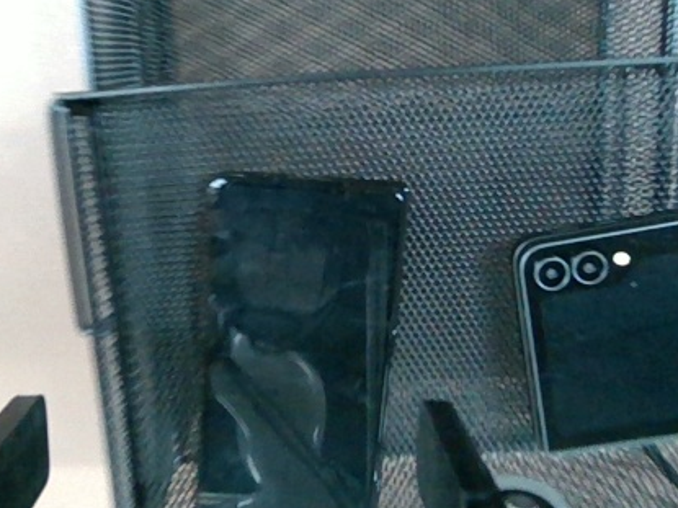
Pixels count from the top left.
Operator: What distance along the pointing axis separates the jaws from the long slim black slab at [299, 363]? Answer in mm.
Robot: 65
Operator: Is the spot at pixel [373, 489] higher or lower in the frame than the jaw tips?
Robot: lower
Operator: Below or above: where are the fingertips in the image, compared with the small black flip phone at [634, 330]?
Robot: below
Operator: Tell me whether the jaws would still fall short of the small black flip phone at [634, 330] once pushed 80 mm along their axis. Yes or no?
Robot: no
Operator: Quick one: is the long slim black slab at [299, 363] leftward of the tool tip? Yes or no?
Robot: no
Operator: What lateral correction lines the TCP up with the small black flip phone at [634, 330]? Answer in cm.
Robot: right: 13.8
